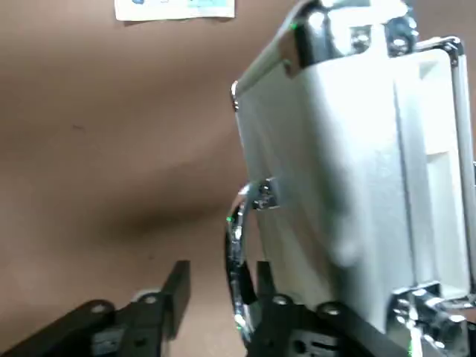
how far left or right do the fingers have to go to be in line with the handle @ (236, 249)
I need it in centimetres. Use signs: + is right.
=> 0.7
